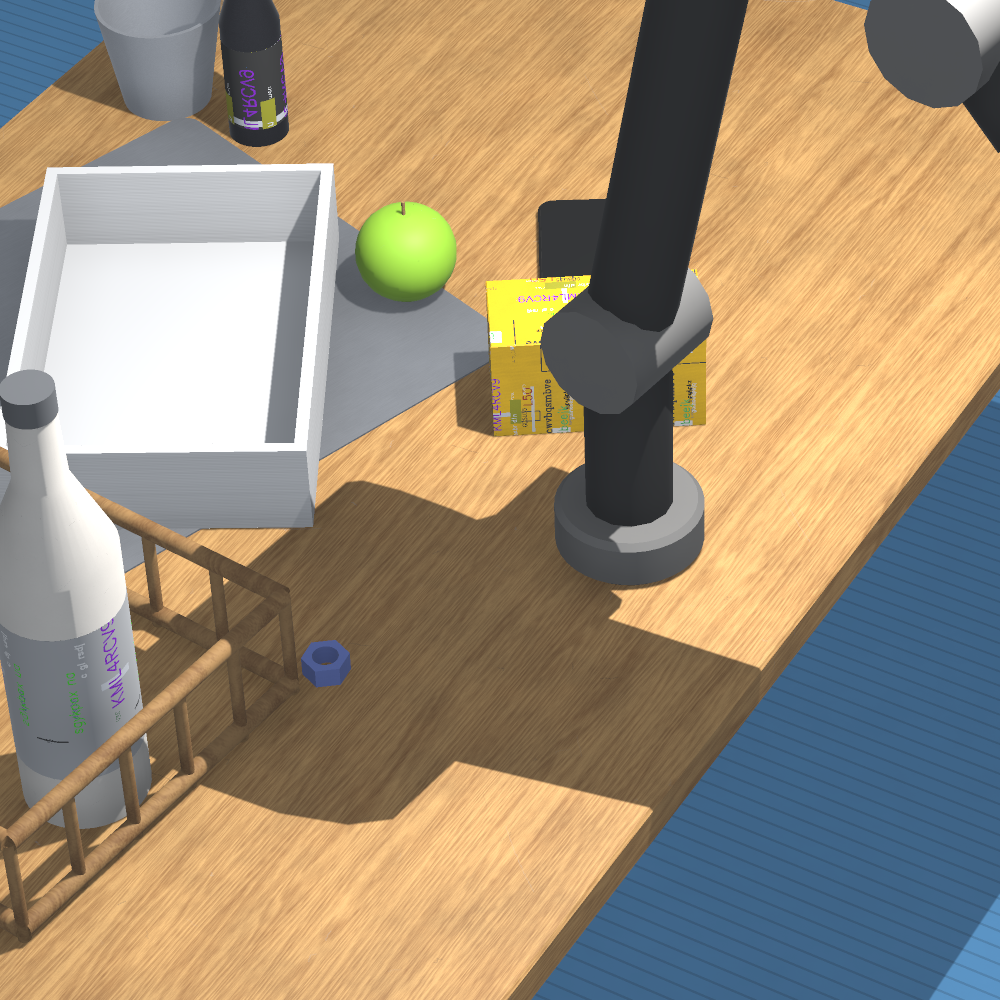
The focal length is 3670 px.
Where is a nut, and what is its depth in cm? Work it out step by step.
Pixel: (326, 655)
Endpoints: (302, 665), (349, 661)
Size in pixels = sqrt((349 - 302)^2 + (665 - 661)^2) = 47 px
Actual size: about 2.8 cm
Distance = focal length * actual size / size in pixels = 3670 * 2.8 / 47 = 218.6 cm
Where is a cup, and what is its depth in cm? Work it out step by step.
Pixel: (161, 53)
Endpoints: (111, 60), (214, 60)
Size in pixels = 214 - 111 = 103 px
Actual size: about 7.4 cm
Distance = focal length * actual size / size in pixels = 3670 * 7.4 / 103 = 263.7 cm
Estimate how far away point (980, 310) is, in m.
2.467
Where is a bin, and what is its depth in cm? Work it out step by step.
Pixel: (186, 335)
Endpoints: (17, 324), (328, 353)
Size in pixels = sqrt((328 - 17)^2 + (353 - 324)^2) = 312 px
Actual size: about 20.3 cm
Distance = focal length * actual size / size in pixels = 3670 * 20.3 / 312 = 238.8 cm
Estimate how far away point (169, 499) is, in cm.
230.9
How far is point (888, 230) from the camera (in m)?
2.537
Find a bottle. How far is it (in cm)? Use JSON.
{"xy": [62, 614], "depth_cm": 201.9}
